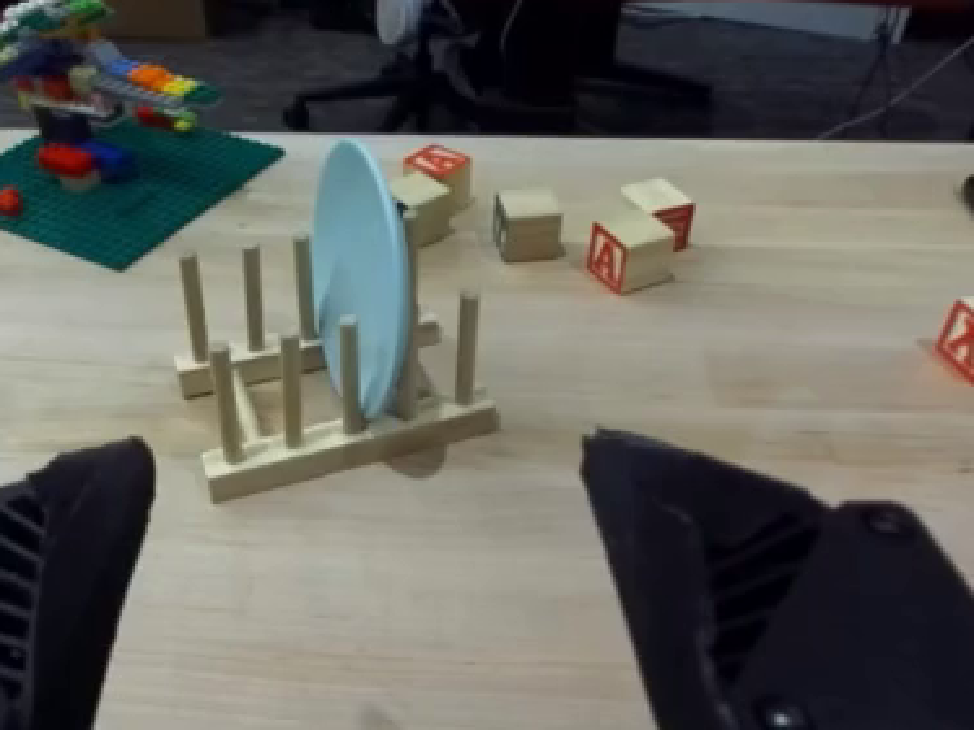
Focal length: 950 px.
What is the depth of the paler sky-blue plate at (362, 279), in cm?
36.9
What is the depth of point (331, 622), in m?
0.342
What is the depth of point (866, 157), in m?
0.605
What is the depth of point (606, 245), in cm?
48.9
